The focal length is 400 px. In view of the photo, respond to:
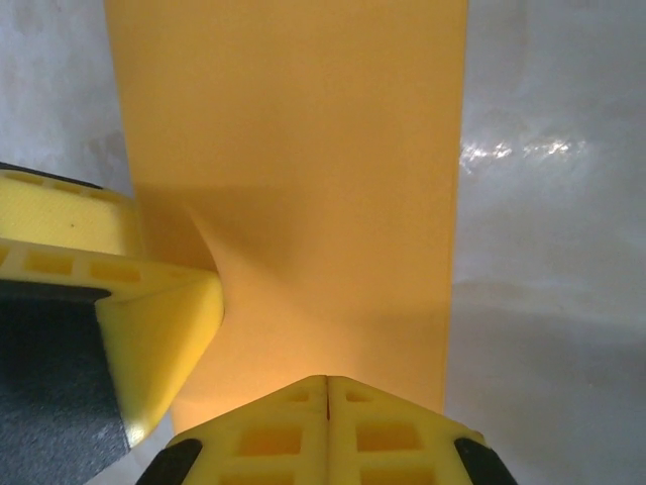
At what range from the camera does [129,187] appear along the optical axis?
15.8cm

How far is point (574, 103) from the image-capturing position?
0.212 feet

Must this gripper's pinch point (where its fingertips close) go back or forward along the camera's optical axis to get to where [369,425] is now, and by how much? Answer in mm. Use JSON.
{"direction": "back", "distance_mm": 23}

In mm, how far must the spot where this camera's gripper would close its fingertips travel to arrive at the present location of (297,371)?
18

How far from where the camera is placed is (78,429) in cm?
7.5

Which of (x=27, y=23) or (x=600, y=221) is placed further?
(x=27, y=23)

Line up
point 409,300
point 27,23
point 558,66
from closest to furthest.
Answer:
1. point 558,66
2. point 409,300
3. point 27,23

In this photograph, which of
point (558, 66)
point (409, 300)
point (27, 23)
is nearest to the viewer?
point (558, 66)

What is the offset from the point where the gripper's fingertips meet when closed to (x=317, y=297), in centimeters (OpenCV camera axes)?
(-0.2, -2.2, 1.2)

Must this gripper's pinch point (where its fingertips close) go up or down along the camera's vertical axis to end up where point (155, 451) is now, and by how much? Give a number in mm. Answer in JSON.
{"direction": "down", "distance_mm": 72}

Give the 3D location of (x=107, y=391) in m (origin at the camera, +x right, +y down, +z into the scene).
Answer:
(-0.041, 0.028, 0.076)

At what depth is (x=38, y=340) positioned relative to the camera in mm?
67

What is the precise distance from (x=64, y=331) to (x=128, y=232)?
7.5cm

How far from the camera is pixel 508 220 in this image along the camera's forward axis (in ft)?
0.247

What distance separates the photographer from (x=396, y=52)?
80 mm

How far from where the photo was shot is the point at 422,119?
0.080 meters

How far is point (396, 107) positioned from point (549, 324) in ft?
0.173

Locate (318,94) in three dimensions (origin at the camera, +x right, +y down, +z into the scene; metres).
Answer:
(-0.001, -0.036, 0.094)

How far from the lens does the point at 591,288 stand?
69 mm

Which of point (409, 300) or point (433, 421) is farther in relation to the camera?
point (409, 300)

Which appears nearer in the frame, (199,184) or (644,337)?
(644,337)

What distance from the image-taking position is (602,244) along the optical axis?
6.7 centimetres

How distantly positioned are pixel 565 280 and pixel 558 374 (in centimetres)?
1.9

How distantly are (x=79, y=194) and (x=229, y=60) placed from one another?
7.1 centimetres

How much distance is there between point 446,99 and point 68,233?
0.121m

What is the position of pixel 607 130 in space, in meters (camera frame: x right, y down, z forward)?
(0.045, -0.019, 0.063)

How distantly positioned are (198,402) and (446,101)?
119 mm
